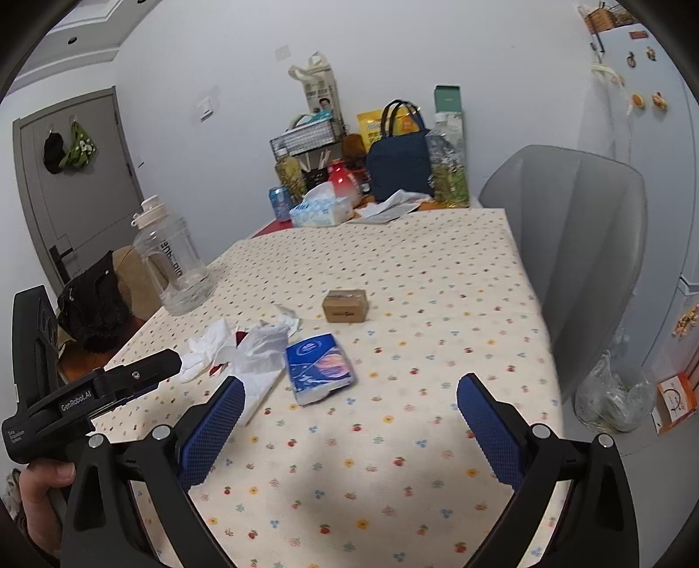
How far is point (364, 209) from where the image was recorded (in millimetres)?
701

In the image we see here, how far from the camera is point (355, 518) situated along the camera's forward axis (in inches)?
5.32

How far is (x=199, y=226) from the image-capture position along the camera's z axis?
1.34 metres

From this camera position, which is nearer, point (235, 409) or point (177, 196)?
point (235, 409)

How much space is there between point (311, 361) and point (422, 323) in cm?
12.6

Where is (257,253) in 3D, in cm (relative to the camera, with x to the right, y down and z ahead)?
(-21.9, -11.1, 61.0)

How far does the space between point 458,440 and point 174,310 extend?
51.0 centimetres

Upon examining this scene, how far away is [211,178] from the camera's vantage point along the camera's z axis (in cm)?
115.0

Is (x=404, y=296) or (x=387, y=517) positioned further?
(x=404, y=296)

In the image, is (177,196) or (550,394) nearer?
(550,394)

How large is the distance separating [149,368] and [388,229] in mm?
489

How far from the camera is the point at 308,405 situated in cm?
22.8

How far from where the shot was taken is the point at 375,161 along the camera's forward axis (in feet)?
2.13

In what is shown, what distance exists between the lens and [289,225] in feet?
2.53

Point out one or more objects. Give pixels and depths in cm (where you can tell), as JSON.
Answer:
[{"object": "tissues", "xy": [257, 350], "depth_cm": 24.1}, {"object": "grey chair", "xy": [567, 245], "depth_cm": 44.0}, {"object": "blue pack", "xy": [319, 367], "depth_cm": 23.2}, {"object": "plastic bag", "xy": [612, 397]}, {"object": "box", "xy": [345, 306], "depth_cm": 30.1}]

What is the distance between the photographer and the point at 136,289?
57.3 cm

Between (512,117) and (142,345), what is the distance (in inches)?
49.91

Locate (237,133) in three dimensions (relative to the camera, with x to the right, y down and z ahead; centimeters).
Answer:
(-52.0, -76.9, 98.9)
